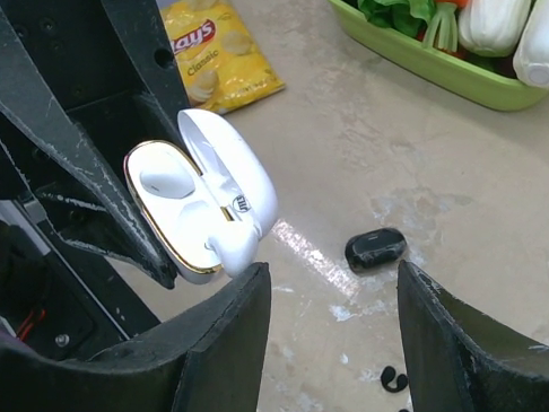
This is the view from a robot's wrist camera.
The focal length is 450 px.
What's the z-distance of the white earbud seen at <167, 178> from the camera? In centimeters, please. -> 15.0
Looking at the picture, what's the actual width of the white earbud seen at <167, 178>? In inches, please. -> 0.6
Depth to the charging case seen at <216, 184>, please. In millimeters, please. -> 155
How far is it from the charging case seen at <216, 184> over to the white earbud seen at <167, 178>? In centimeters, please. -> 1.6
